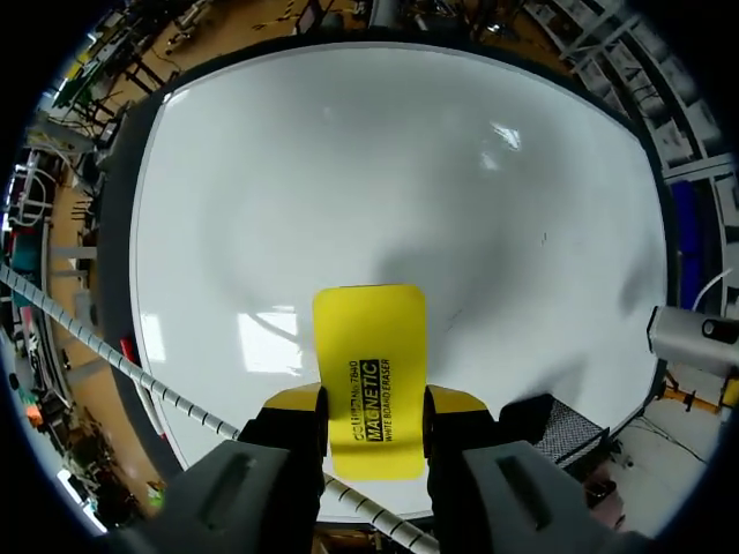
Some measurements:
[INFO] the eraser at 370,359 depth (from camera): 95 millimeters
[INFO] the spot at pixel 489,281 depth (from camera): 191 millimeters
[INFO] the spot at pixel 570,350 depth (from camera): 199 millimeters
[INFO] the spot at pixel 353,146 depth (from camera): 183 millimeters
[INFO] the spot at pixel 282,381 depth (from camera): 186 millimeters
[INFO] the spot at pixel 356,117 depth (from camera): 182 millimeters
